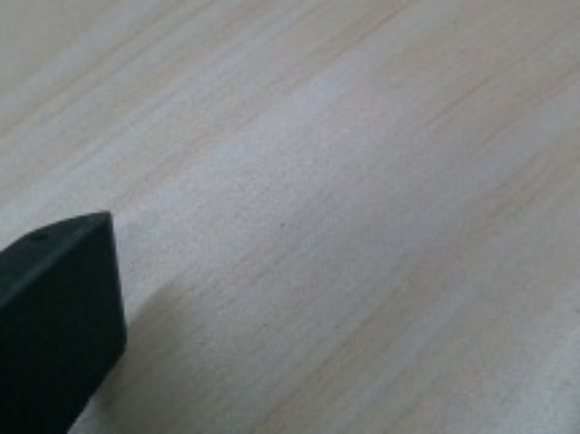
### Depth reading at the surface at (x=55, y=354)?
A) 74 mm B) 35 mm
A) 74 mm

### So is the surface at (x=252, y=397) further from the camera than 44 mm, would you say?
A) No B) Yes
B) Yes

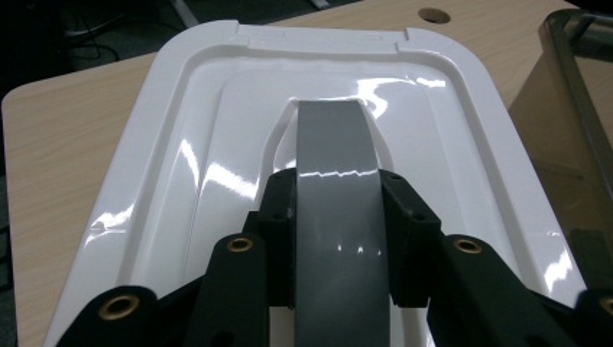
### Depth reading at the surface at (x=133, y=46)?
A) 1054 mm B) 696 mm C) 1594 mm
C) 1594 mm

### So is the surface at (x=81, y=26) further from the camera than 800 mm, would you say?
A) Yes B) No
A) Yes

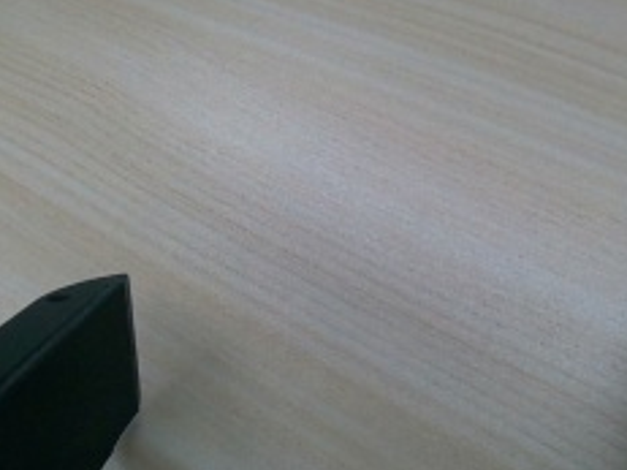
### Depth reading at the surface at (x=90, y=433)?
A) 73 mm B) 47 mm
A) 73 mm

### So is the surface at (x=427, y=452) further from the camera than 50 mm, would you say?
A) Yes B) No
A) Yes

